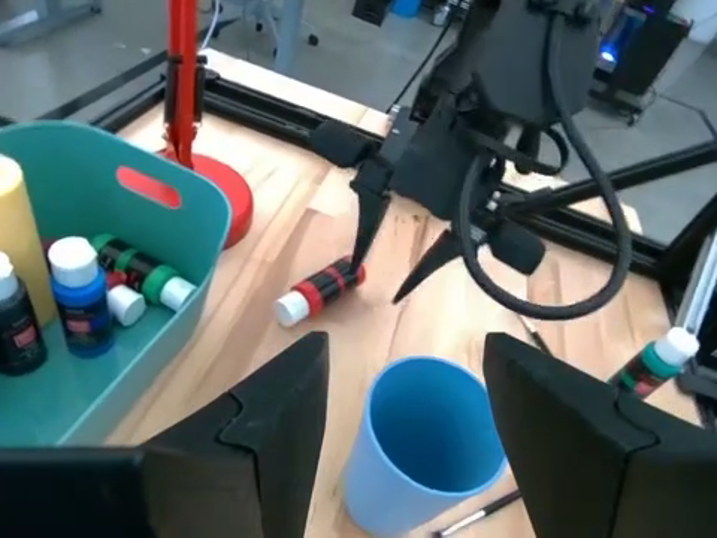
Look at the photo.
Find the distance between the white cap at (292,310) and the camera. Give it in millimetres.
428

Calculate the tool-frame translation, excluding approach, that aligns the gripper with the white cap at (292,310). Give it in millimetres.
left by 76, down by 121

